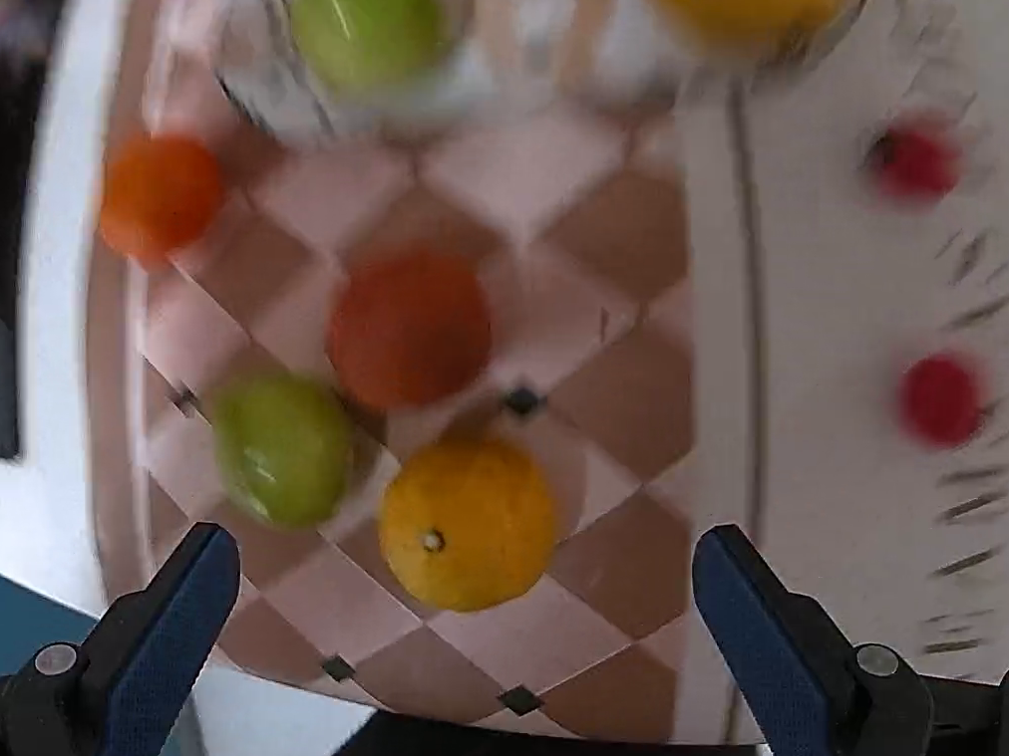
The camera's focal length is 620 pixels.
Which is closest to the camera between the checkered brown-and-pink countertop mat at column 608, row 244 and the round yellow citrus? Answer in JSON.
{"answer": "round yellow citrus"}
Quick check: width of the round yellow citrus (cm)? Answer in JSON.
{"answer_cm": 6}
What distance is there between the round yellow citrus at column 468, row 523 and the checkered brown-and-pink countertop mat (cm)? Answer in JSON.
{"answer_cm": 11}
